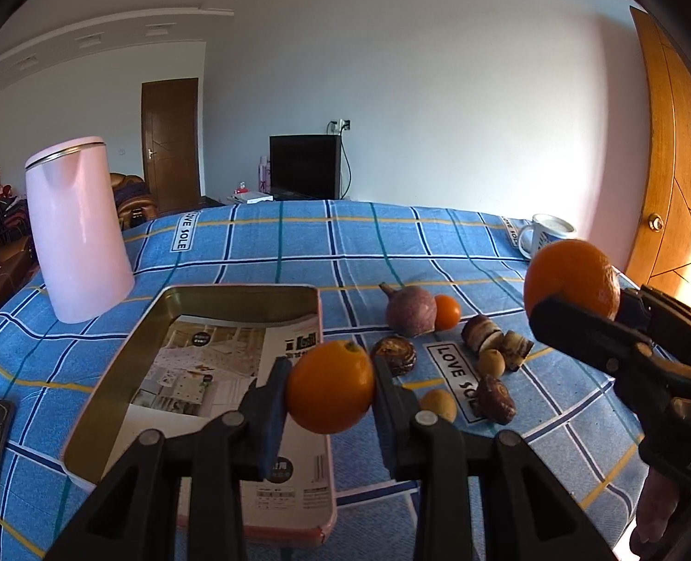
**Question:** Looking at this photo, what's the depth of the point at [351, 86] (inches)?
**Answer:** roughly 58.1 inches

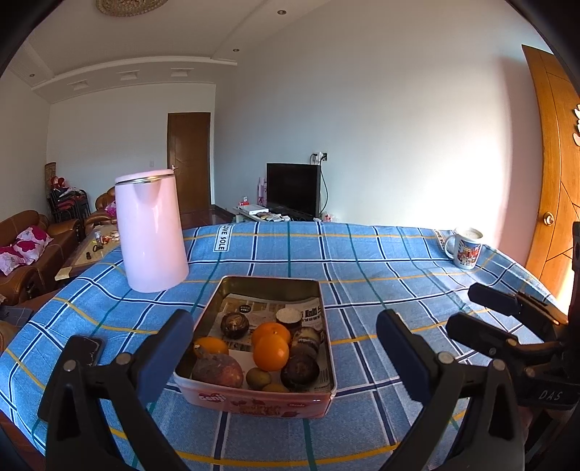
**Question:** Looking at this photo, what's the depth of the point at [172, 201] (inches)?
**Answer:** roughly 14.0 inches

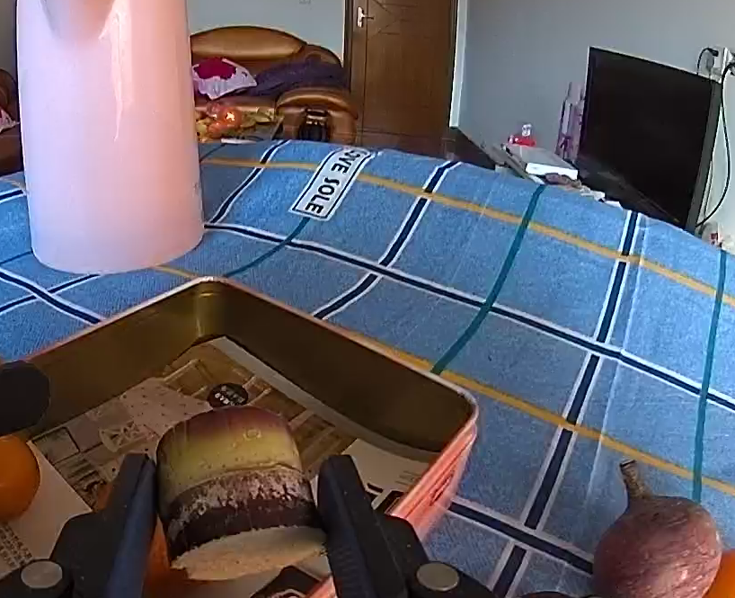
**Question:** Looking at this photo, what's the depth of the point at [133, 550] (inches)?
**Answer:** roughly 3.3 inches

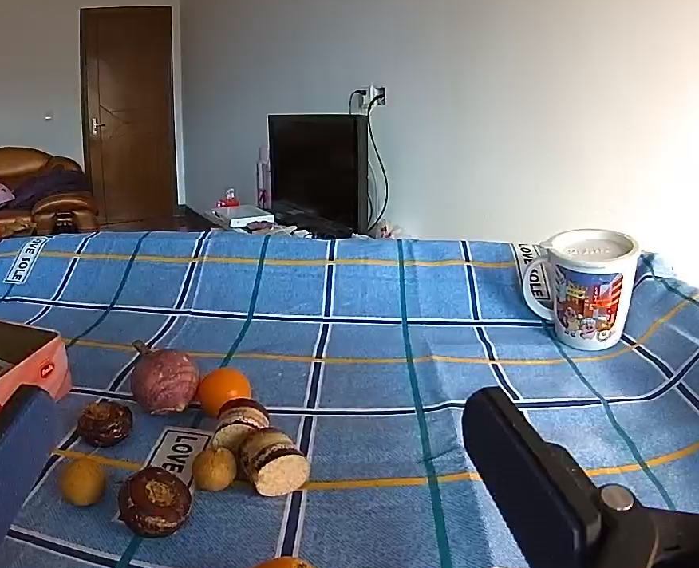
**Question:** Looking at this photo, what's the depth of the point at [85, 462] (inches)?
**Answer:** roughly 9.1 inches

